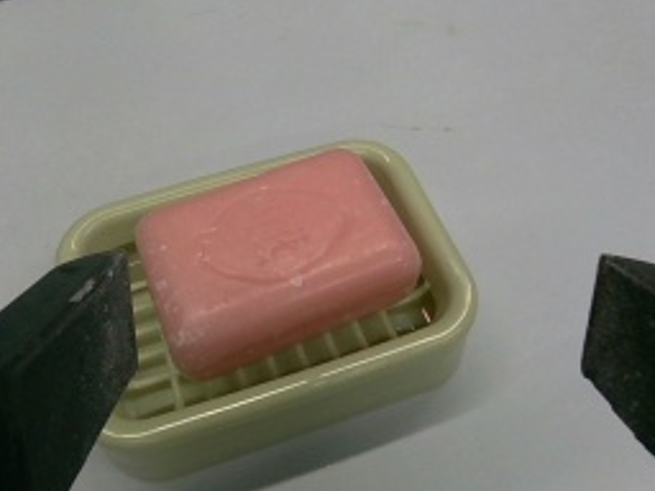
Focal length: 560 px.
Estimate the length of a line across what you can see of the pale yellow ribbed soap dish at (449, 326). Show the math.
Real span ~ 9.0 cm
Opposite edges: (230, 171), (308, 430)
Span in pixels = sqrt((308 - 230)**2 + (430 - 171)**2) = 270 px
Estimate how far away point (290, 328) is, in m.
0.16
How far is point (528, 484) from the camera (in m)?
0.17
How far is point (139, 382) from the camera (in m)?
0.17
